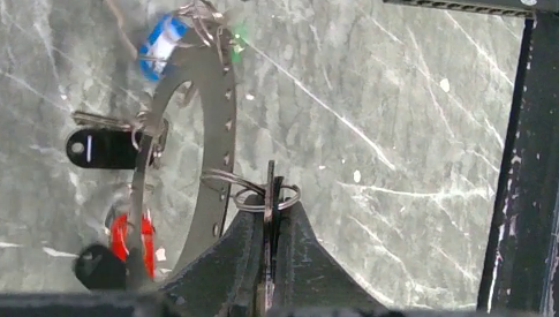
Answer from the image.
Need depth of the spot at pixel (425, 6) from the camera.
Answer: 37.6 cm
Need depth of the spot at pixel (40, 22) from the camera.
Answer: 27.6 cm
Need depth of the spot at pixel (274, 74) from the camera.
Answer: 32.9 cm
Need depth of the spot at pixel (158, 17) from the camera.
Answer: 30.0 cm
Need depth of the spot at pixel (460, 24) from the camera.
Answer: 39.1 cm
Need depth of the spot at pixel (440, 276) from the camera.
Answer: 38.2 cm
